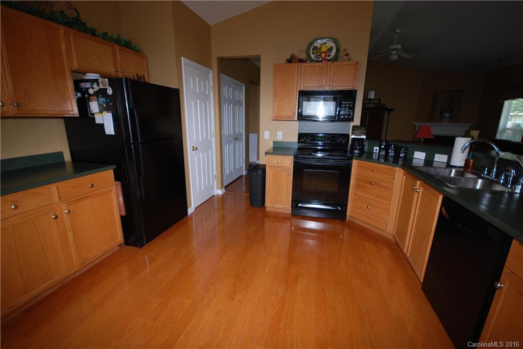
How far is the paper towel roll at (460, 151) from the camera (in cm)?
218.3
